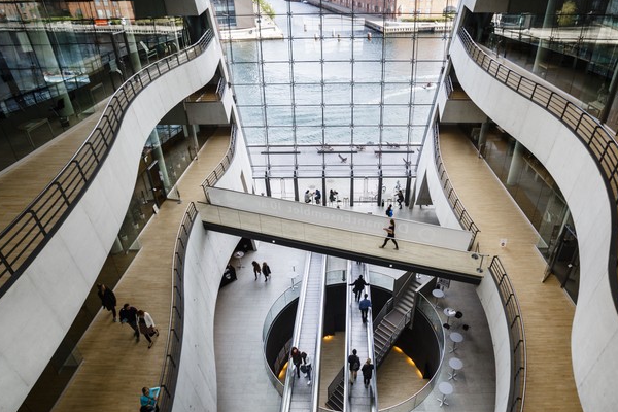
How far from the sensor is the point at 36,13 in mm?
10821

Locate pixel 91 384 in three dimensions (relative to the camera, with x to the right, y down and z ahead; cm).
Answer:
(-429, 354, 826)

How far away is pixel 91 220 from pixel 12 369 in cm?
299

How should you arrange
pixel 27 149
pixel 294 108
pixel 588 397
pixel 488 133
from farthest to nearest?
pixel 294 108
pixel 488 133
pixel 27 149
pixel 588 397

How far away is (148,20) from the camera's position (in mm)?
16014

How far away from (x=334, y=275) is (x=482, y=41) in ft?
39.4

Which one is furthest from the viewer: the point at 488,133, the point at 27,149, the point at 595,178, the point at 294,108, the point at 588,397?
the point at 294,108

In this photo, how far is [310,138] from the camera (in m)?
23.1

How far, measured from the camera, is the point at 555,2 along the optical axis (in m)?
12.6

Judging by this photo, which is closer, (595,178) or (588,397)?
(588,397)

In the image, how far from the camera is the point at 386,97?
21086 millimetres

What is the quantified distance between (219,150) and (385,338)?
11.2 metres

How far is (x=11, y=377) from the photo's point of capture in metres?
5.29

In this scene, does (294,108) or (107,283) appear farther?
(294,108)

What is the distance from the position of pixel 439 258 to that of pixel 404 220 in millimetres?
1472

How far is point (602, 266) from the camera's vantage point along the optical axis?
5.70 metres

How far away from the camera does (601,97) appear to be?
9693mm

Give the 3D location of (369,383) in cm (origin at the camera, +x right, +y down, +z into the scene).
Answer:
(181, 530, 1194)

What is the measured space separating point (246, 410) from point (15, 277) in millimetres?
8903

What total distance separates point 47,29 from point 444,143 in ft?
49.3

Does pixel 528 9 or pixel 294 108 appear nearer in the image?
pixel 528 9

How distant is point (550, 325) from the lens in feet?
29.0

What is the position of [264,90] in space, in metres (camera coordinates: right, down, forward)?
(-2.27, -5.98, 21.05)
